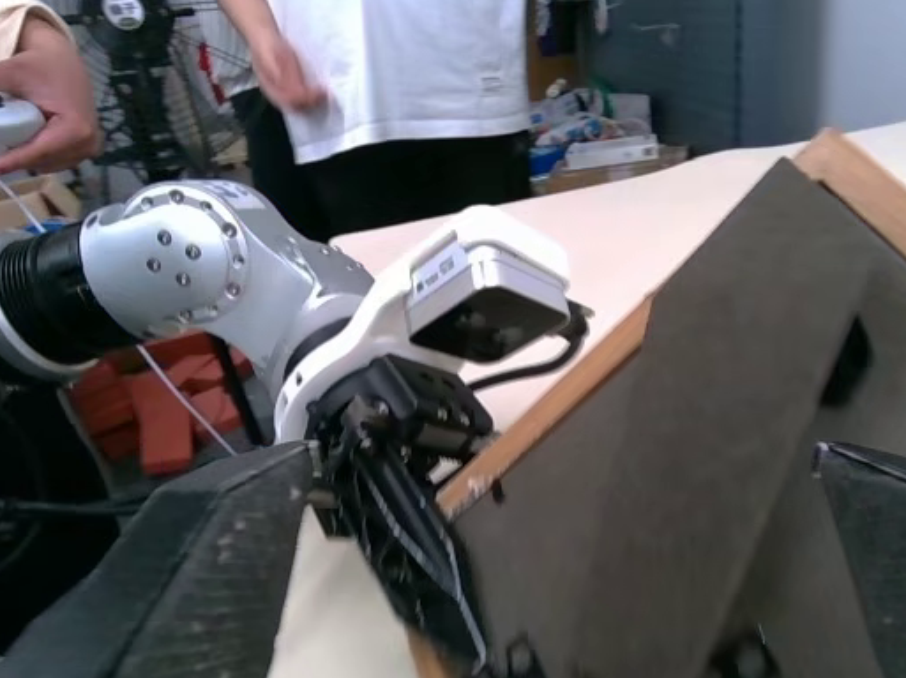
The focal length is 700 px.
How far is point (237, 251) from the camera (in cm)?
26.5
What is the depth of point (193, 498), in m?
0.07
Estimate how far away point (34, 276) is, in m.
0.28
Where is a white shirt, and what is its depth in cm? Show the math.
Position in the image: (415, 52)
Endpoints: (305, 67), (524, 64)
Size in the image = √((524 − 305)² + (67 − 64)²) = 219 px
Real size ≈ 28.6 cm
Depth = focal length × real size ÷ size in the image = 700 × 28.6 ÷ 219 = 91.4 cm
